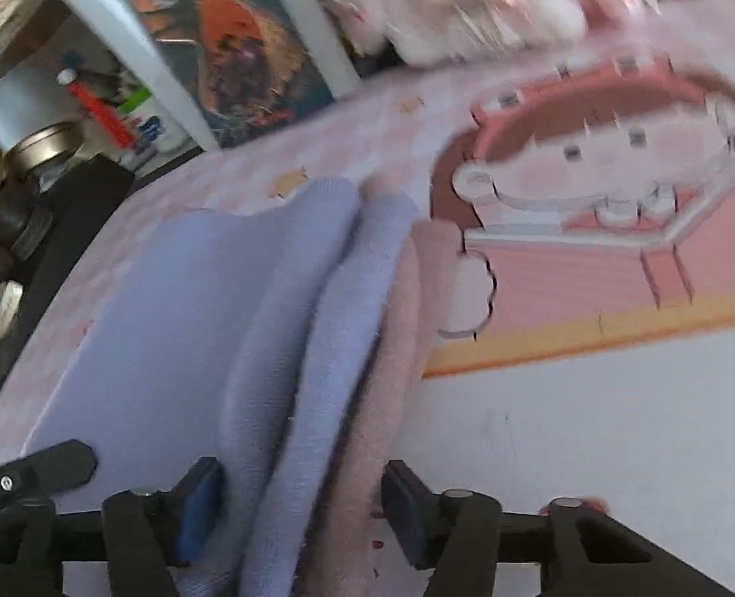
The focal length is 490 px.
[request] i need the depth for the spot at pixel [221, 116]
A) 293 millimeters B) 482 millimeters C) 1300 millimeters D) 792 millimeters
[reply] B
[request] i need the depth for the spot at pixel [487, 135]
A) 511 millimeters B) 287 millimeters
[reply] B
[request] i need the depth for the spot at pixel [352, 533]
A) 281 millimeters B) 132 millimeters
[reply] B
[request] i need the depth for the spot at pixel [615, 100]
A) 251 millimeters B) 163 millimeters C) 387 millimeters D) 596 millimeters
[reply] A
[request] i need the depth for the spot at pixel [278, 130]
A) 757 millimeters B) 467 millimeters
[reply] B
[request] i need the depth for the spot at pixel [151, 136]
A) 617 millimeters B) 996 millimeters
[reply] A
